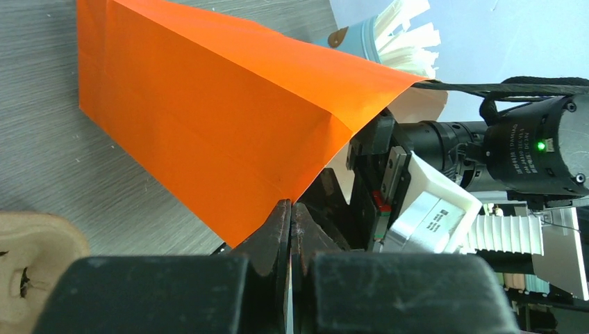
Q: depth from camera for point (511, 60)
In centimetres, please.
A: Looking through the camera, point (511, 60) is about 61.4 centimetres away.
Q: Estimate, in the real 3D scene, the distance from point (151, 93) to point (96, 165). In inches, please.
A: The distance separating point (151, 93) and point (96, 165) is roughly 5.8 inches.
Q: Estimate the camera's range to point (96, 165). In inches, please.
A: From the lens, point (96, 165) is about 11.8 inches away.
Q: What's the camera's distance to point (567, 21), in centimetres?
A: From the lens, point (567, 21) is about 54.7 centimetres away.
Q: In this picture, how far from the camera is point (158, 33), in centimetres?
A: From the lens, point (158, 33) is about 18.1 centimetres away.
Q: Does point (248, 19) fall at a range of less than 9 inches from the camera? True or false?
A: false
